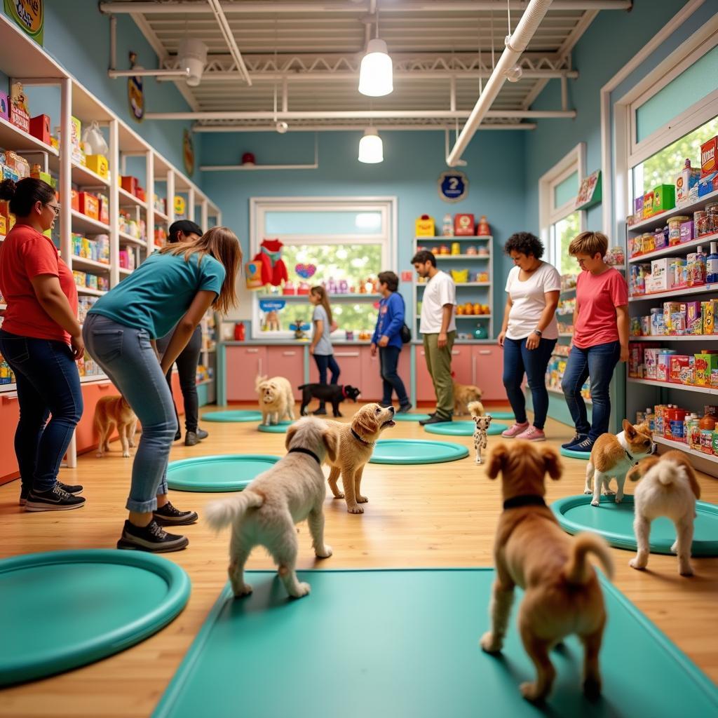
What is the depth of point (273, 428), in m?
5.742
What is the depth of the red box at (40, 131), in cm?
373.2
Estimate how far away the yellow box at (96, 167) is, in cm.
456.6
